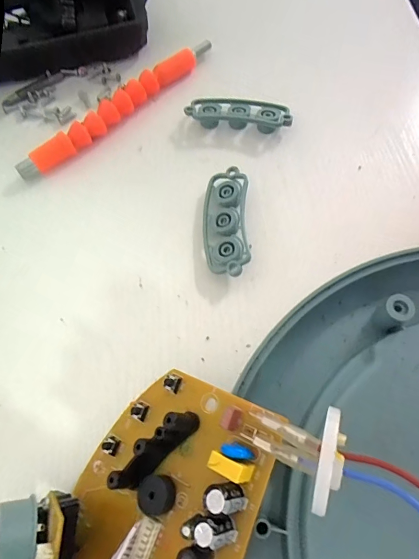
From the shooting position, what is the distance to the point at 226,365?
0.665ft

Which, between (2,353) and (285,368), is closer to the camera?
(285,368)

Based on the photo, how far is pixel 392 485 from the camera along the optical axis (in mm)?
118

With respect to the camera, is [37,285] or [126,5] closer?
[37,285]

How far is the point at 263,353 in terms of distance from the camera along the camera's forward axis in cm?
17.1

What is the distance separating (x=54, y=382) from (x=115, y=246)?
0.277ft

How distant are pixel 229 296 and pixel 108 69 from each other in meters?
0.204

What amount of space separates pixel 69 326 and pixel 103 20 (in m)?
0.245

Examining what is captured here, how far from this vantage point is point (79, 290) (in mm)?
221

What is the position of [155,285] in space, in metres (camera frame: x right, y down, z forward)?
(-0.031, 0.003, 0.222)

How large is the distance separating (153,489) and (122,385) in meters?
0.061

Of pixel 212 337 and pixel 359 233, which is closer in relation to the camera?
pixel 212 337

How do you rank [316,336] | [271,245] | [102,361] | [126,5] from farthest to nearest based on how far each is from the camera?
[126,5], [271,245], [102,361], [316,336]

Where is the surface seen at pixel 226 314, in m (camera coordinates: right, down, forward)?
(0.009, 0.019, 0.214)

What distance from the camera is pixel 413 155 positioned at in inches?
9.86

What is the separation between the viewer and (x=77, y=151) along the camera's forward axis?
256mm

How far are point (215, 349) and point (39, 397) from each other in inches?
3.73

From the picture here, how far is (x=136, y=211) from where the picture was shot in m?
0.245

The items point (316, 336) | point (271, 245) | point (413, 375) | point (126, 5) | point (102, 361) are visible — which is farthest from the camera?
point (126, 5)

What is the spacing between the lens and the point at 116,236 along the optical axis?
0.776 ft

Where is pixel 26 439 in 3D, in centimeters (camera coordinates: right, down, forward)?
(-9.1, 7.9, 19.1)

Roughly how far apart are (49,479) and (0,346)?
7.5cm

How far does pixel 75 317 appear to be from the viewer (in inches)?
8.48
